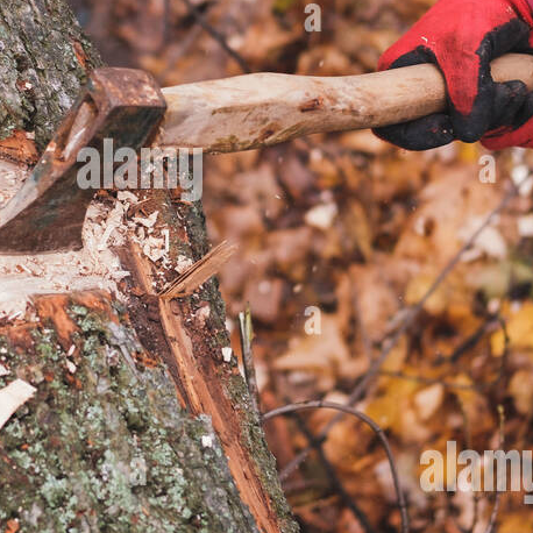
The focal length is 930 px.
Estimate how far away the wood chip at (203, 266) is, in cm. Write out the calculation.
Edge pixels: (166, 300), (236, 243)
True size: about 14.2 cm
Size in the image = sqrt((236 - 166)^2 + (300 - 243)^2) = 90 px
Depth = focal length * true size / size in the image = 930 * 14.2 / 90 = 146.7 cm
